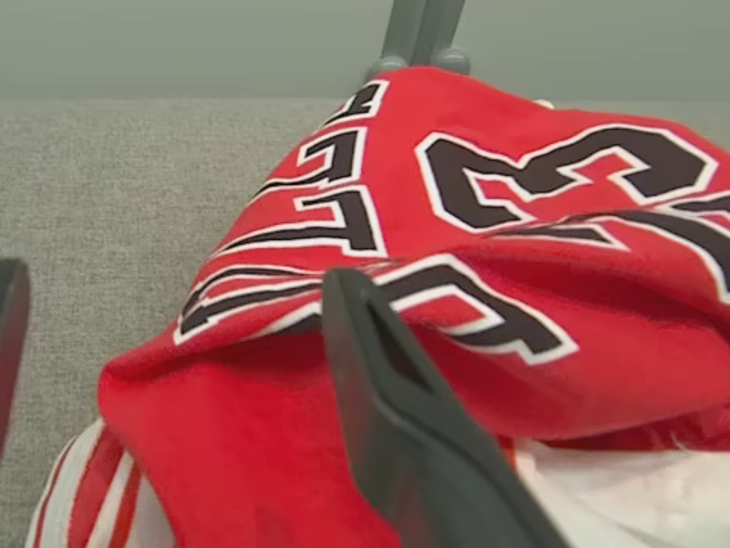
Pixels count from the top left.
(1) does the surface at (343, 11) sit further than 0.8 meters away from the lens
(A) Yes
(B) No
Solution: B
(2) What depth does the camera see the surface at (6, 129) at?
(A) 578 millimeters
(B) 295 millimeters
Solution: B
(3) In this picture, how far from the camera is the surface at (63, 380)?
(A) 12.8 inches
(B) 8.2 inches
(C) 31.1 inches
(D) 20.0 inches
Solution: B
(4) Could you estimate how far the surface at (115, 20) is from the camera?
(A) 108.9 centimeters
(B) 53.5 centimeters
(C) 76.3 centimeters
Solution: B
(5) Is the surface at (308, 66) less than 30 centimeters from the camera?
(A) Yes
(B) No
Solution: B
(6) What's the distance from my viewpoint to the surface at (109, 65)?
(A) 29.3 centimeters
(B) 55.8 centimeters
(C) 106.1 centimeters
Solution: B
